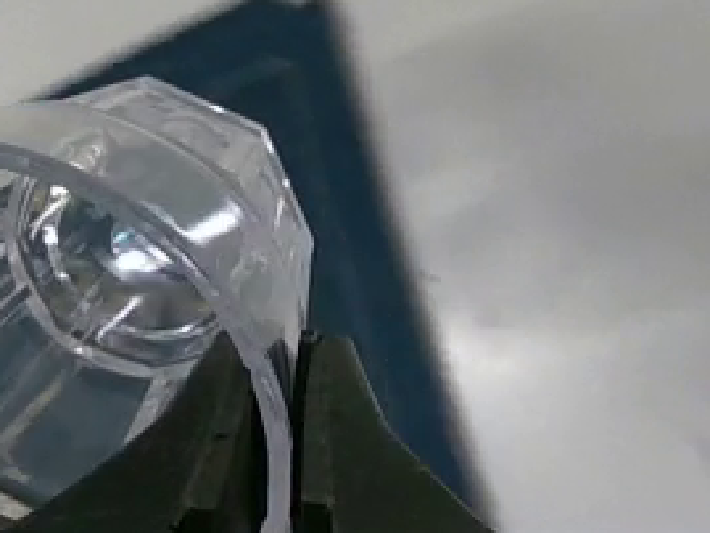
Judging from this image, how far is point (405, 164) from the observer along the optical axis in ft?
1.053

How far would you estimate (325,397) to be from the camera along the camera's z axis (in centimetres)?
11.5

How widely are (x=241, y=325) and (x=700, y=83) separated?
0.208 metres

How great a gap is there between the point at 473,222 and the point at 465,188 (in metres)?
0.011

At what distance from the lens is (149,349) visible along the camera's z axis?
0.188m

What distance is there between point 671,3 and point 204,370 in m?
0.219

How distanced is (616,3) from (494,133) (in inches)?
2.00

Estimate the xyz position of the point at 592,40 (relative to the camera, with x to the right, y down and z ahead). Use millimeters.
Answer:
(69, -66, 302)

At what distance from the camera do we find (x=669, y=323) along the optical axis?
0.300m

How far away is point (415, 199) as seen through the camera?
1.051ft

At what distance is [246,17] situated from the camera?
0.334 meters

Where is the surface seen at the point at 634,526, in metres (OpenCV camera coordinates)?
(0.081, 0.076, 0.307)

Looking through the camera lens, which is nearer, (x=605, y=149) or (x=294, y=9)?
(x=605, y=149)

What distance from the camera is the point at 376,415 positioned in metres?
0.110

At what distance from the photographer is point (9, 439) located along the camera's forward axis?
177 mm

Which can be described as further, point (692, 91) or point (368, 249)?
point (368, 249)

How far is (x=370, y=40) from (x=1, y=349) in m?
0.178

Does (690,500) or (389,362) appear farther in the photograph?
(389,362)

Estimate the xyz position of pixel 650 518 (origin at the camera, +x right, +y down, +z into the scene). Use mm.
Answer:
(86, 73, 305)

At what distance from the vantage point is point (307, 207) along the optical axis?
0.331m

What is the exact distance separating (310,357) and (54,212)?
7.4cm
